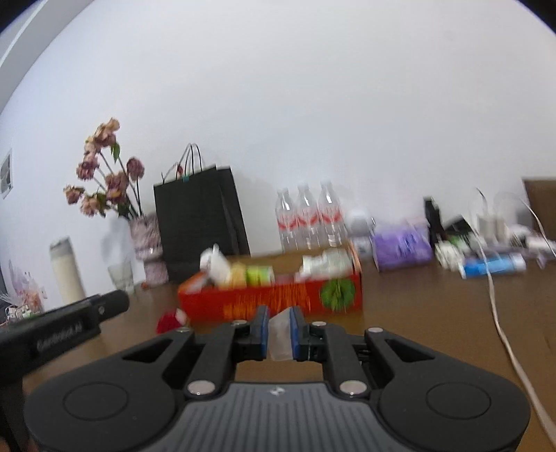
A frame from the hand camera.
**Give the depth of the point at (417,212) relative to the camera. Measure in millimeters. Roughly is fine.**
682mm

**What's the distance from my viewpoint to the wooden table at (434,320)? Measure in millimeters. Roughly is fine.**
307mm

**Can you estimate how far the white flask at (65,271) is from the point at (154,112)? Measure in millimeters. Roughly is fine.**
660mm

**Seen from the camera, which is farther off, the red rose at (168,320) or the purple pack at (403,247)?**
The purple pack

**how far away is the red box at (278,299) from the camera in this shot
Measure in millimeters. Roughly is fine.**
406mm

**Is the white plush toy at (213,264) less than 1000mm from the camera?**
Yes

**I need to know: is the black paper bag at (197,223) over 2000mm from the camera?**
No

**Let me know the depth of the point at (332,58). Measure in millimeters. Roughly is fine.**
620mm

